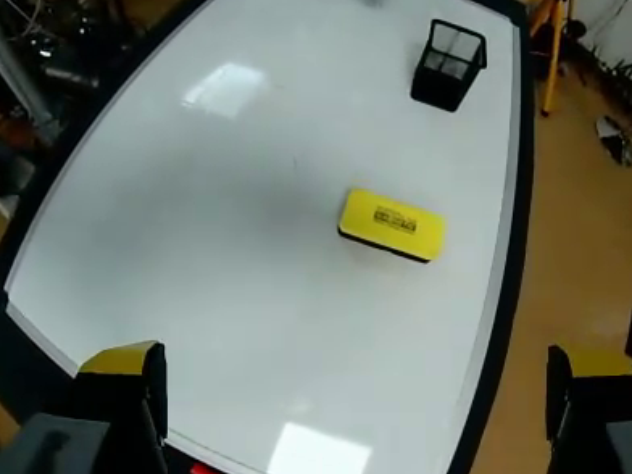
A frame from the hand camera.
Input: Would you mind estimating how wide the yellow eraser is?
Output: 52 mm.
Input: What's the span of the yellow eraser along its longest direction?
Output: 108 mm.
